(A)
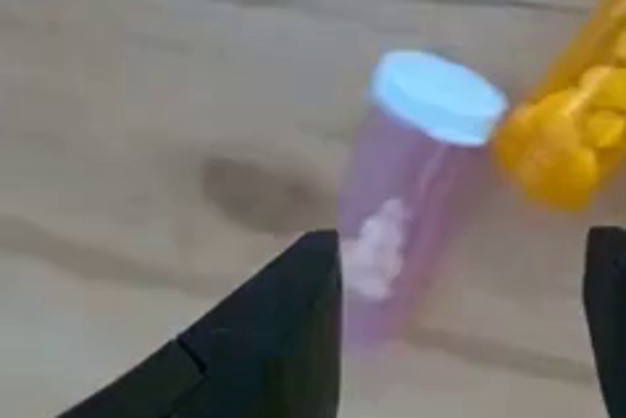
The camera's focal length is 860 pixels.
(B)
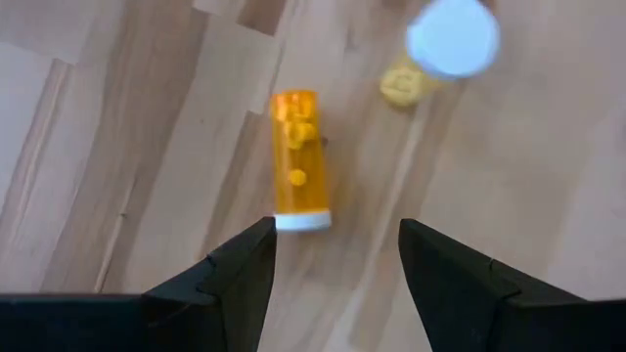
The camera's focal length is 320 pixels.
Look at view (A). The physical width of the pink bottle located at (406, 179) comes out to 1.1 inches.
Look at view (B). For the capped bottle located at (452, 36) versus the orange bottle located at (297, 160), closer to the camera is the capped bottle.
